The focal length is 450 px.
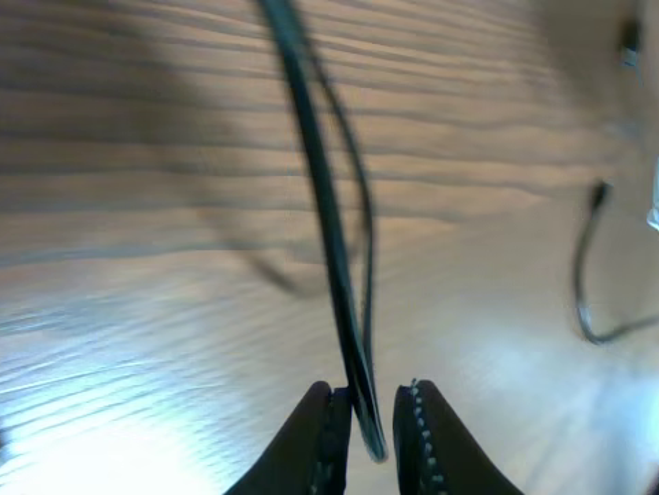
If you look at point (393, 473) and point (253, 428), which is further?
point (393, 473)

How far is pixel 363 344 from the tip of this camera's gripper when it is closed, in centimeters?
11.2

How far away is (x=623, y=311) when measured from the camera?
0.40m

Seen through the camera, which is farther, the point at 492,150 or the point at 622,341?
the point at 622,341

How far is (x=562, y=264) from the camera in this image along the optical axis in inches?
12.47

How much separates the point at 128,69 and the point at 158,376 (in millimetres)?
98

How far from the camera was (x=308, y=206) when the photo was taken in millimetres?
184

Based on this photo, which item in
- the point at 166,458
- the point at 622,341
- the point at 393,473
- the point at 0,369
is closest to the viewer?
the point at 0,369

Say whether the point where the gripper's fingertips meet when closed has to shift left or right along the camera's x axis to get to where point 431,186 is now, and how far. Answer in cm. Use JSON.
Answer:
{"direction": "right", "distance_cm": 4.4}

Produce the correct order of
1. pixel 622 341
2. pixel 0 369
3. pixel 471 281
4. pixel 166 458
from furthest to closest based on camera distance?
1. pixel 622 341
2. pixel 471 281
3. pixel 166 458
4. pixel 0 369

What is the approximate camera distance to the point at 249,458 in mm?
176

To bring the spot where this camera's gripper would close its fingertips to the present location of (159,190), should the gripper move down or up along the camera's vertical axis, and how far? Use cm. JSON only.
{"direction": "up", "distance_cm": 5.2}

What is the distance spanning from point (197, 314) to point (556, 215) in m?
0.26

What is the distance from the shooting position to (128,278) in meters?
0.15

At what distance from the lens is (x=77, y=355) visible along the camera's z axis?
5.53 inches

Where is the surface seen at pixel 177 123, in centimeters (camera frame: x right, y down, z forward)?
(-4.9, -4.1, 15.2)

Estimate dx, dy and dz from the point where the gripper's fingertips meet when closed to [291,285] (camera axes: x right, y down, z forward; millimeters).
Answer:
(-24, -19, 87)

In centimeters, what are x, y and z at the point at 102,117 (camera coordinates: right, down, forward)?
(-6.7, -3.9, 14.0)

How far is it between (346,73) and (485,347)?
178 mm

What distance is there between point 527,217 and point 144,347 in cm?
23.8

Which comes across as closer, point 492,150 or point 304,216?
point 304,216

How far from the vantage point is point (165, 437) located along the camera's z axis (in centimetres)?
15.7

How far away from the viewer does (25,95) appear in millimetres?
129

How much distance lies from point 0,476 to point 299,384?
96mm

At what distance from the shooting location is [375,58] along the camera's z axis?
0.651 ft

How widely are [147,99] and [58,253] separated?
0.176 feet

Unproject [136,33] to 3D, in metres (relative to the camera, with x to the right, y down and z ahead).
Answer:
(-0.059, -0.066, 0.143)
